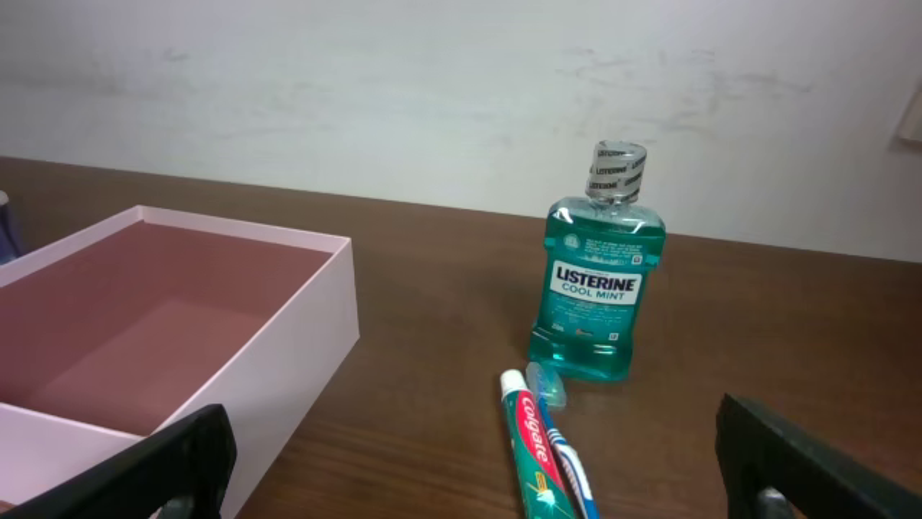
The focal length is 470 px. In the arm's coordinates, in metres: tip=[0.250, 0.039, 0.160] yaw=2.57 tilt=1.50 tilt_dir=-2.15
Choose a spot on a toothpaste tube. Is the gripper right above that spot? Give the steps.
Toothpaste tube: pixel (542, 476)
Going straight down, the gripper lands: below the image
Offset right in the image ≈ 0.055 m
Offset up in the image ≈ 0.105 m
Image right, in the arm's axes = (cos(yaw), sin(yaw)) = (cos(2.57), sin(2.57)) = (-0.841, 0.541)
Image up, in the arm's axes = (-sin(yaw), cos(yaw)) = (-0.541, -0.841)
Move = offset right × image right + offset up × image up = 0.055 × (-0.841, 0.541) + 0.105 × (-0.541, -0.841) = (-0.103, -0.059) m
Target = tip + move = (0.250, 0.039) + (-0.103, -0.059) = (0.147, -0.020) m
Length of the move = √((-0.103)² + (-0.059)²) = 0.119 m
Lined up (within 0.02 m)? 0.119 ≥ 0.02, so no
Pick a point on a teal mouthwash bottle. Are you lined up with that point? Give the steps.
Teal mouthwash bottle: pixel (607, 232)
Going straight down, the gripper lands: below the image
Offset right in the image ≈ 0.097 m
Offset up in the image ≈ 0.202 m
Image right, in the arm's axes = (cos(yaw), sin(yaw)) = (cos(2.57), sin(2.57)) = (-0.841, 0.541)
Image up, in the arm's axes = (-sin(yaw), cos(yaw)) = (-0.541, -0.841)
Move = offset right × image right + offset up × image up = 0.097 × (-0.841, 0.541) + 0.202 × (-0.541, -0.841) = (-0.191, -0.117) m
Target = tip + move = (0.250, 0.039) + (-0.191, -0.117) = (0.059, -0.078) m
Length of the move = √((-0.191)² + (-0.117)²) = 0.224 m
Lined up (within 0.02 m)? 0.224 ≥ 0.02, so no
